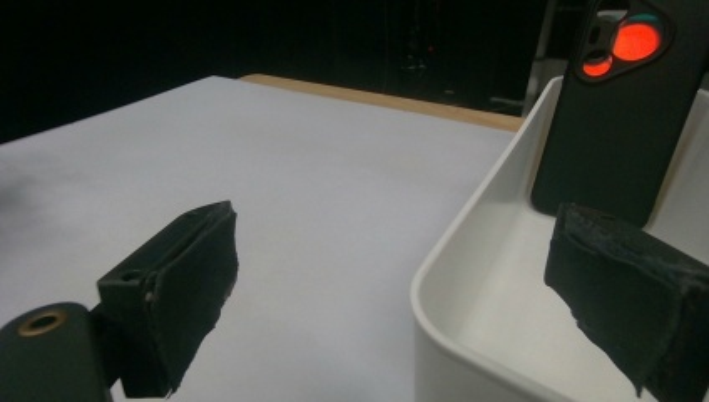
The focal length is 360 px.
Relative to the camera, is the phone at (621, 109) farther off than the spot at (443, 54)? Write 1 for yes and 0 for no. 0
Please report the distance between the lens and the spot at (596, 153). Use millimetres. Roughly 266 millimetres.
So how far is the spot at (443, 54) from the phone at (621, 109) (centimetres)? My estimate is 193.5 centimetres.
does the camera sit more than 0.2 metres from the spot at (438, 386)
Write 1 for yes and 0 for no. 0
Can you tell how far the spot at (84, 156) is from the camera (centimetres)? 42.2 centimetres.
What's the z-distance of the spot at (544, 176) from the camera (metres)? That's 0.283 metres.
